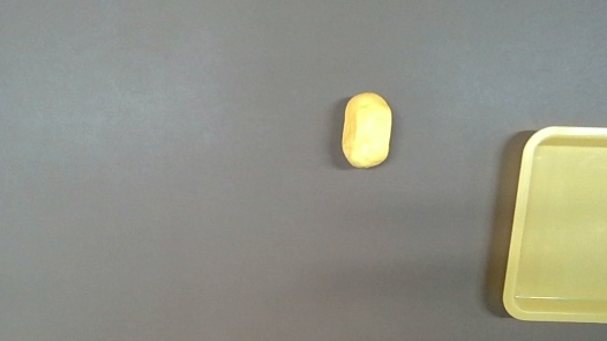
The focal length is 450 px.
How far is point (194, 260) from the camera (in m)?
0.63
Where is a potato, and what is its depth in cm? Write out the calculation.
Location: (368, 118)
Opposite edges: (363, 166), (371, 93)
Size in pixels = √((371 − 363)² + (166 − 93)²) = 73 px
Actual size ≈ 8.6 cm
Depth = focal length × actual size ÷ size in pixels = 450 × 8.6 ÷ 73 = 53.0 cm
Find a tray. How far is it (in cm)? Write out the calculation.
Location: (568, 253)
Opposite edges: (566, 127), (566, 320)
Size in pixels = 320 − 127 = 193 px
Actual size ≈ 25.9 cm
Depth = focal length × actual size ÷ size in pixels = 450 × 25.9 ÷ 193 = 60.4 cm
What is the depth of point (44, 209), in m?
0.62
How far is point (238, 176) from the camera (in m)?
0.60
